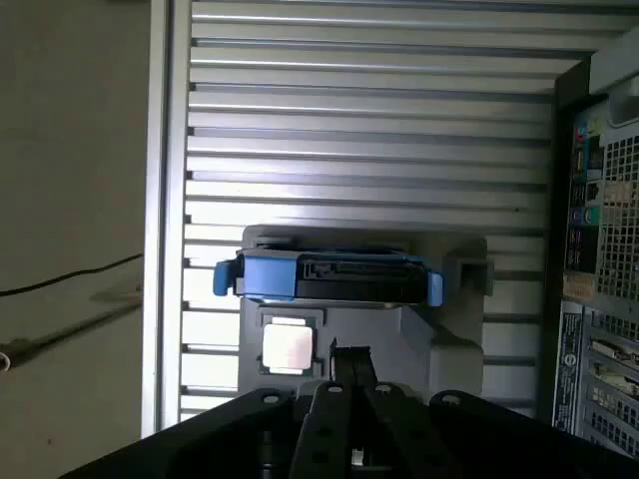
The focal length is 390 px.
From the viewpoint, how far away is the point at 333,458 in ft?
0.239

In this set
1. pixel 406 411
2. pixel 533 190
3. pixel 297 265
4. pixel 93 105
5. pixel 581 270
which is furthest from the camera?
pixel 93 105

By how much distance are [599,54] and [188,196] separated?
0.343 meters

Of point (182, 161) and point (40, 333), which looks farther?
point (40, 333)

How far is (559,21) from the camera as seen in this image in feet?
1.123

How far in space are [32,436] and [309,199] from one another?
4.523 ft

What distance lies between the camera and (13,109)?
1.164m

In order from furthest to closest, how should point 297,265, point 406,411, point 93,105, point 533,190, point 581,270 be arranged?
1. point 93,105
2. point 533,190
3. point 581,270
4. point 297,265
5. point 406,411

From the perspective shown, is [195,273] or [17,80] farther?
[17,80]

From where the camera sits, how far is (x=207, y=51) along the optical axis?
13.78 inches

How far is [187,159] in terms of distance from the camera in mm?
355

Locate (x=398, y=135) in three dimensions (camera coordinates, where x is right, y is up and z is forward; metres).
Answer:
(0.069, 0.095, 0.348)

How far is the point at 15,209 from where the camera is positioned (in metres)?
1.168

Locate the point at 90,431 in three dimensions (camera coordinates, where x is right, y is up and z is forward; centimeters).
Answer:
(-71.3, -58.6, 119.3)

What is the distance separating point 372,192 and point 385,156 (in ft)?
0.112

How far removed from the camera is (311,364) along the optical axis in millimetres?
337

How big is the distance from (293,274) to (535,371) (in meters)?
0.279

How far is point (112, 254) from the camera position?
1161 mm

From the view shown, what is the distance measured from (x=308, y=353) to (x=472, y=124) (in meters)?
0.249

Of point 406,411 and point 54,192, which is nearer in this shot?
point 406,411

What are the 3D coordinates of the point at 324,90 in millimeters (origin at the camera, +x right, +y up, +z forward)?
(3, 136, 349)

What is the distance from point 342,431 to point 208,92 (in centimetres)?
33.8

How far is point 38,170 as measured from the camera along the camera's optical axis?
1164 millimetres
